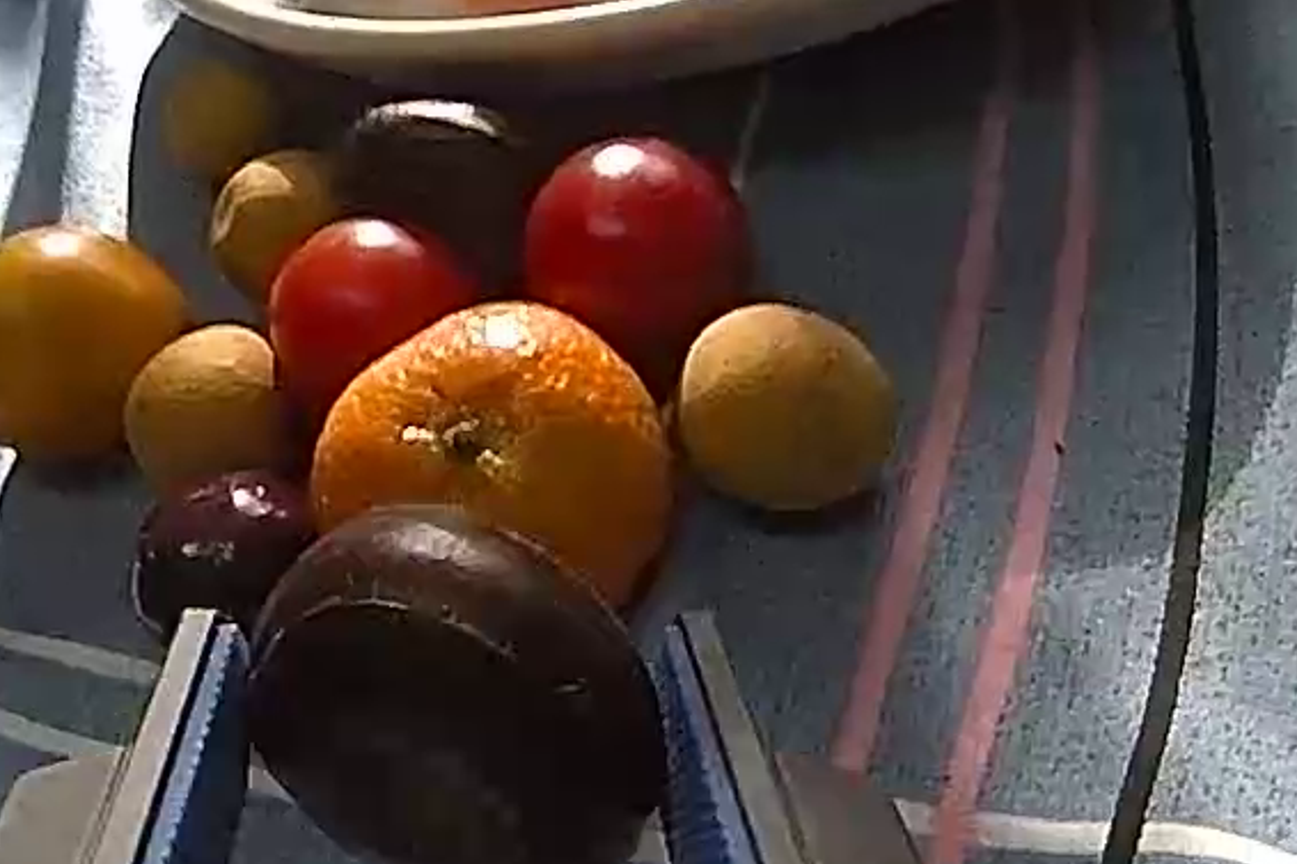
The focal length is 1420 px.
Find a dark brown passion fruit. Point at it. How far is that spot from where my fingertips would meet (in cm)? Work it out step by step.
Where the fingertips would meet: at (466, 685), depth: about 12.9 cm
Dark brown passion fruit: at (459, 732), depth: about 11.0 cm
Ahead = object depth - fingertip depth = 11.0 - 12.9 = -1.9 cm
Right of the fingertips: about -0.1 cm
Down from the fingertips: about -0.2 cm
Total distance = sqrt(ahead^2 + right^2 + down^2) = sqrt((-1.9)^2 + (-0.1)^2 + (-0.2)^2) = 1.9 cm
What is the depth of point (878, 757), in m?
0.148
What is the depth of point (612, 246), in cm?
18.1
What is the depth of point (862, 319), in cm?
19.1
